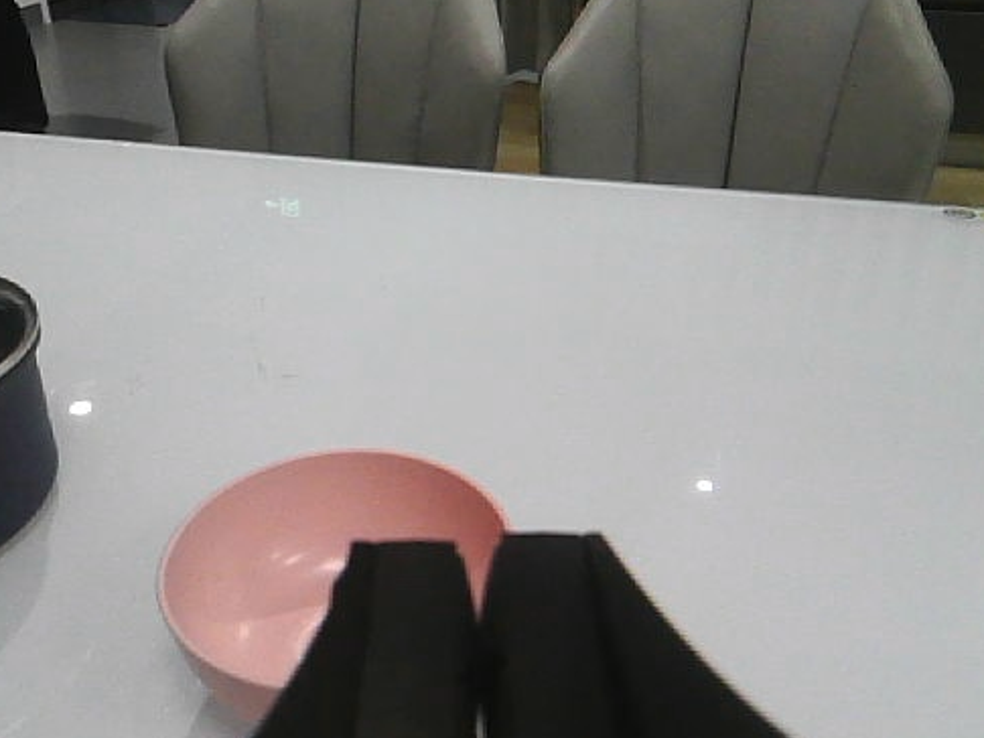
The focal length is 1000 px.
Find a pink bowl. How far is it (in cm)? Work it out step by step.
Position in the image: (250, 570)
Edge pixels: (177, 637), (469, 481)
Size in the image = √((469 − 177)² + (637 − 481)²) = 331 px
True size ≈ 12.7 cm
Depth = focal length × true size ÷ size in the image = 1000 × 12.7 ÷ 331 = 38.4 cm
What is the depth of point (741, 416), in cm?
56.7
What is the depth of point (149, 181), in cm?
91.0
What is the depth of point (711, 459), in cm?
53.2
